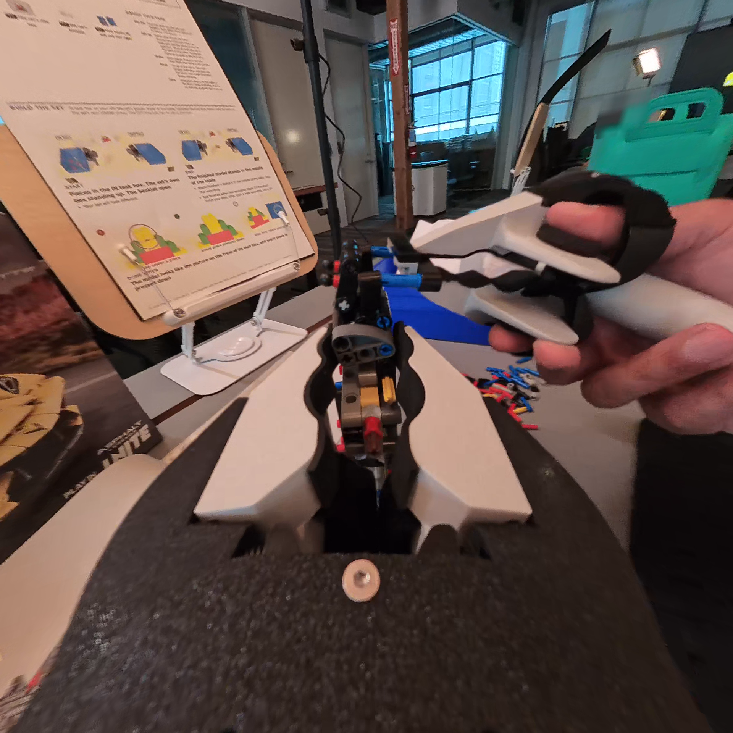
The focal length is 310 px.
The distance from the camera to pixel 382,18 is four hundred fifty-three centimetres.
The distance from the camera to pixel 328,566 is five centimetres.
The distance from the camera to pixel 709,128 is eighty-one centimetres.
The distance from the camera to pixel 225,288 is forty-three centimetres.
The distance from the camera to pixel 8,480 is twenty-seven centimetres.
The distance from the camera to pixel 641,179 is ninety-one centimetres.
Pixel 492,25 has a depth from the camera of four hundred seventy-five centimetres.
